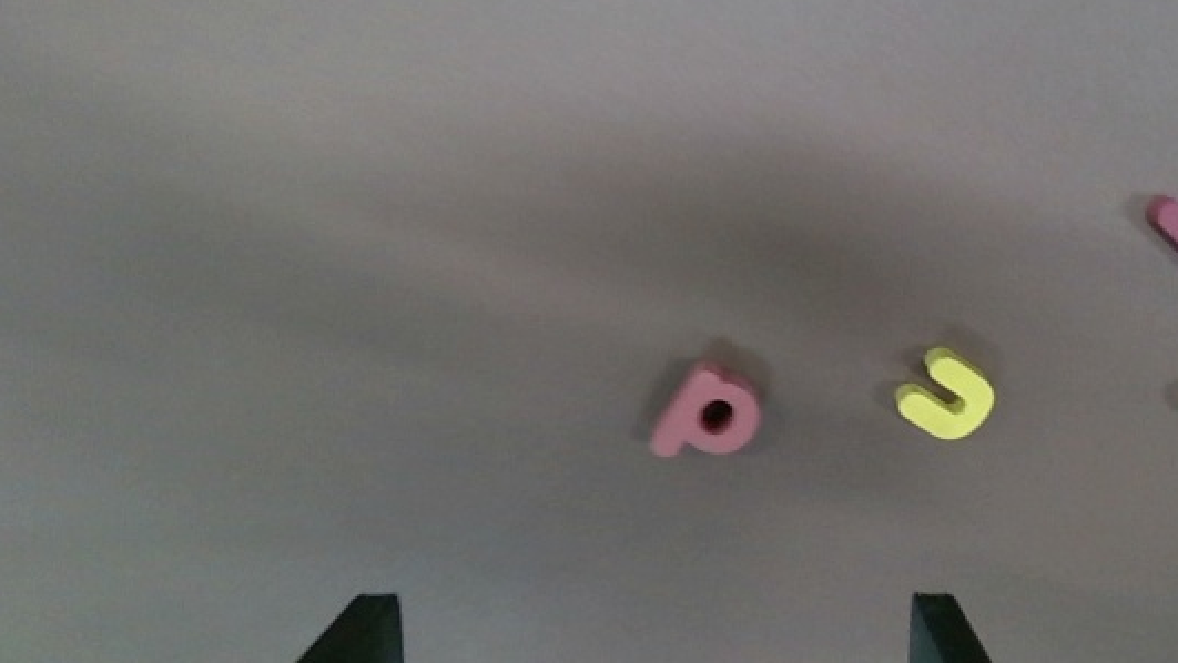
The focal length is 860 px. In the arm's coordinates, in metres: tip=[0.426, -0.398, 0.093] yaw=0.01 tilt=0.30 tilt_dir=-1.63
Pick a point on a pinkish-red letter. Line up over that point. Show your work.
Pinkish-red letter: at (702, 406)
Going straight down, the gripper lands at: (683, 366)
Gap right in the picture: about 0.005 m
Gap up in the picture: about -0.010 m
Picture right, in the arm's axes = (cos(yaw), sin(yaw)) = (cos(0.01), sin(0.01)) = (1.000, 0.010)
Picture up, in the arm's axes = (-sin(yaw), cos(yaw)) = (-0.010, 1.000)
Move = gap right * picture right + gap up * picture up = 0.005 * (1.000, 0.010) + (-0.010) * (-0.010, 1.000) = (0.005, -0.010) m
Target = tip + move = (0.426, -0.398) + (0.005, -0.010) = (0.431, -0.408) m
Distance to move = sqrt(0.005^2 + (-0.010)^2) = 0.011 m
Lined up before moving (within 0.02 m)? 0.011 < 0.02, so yes
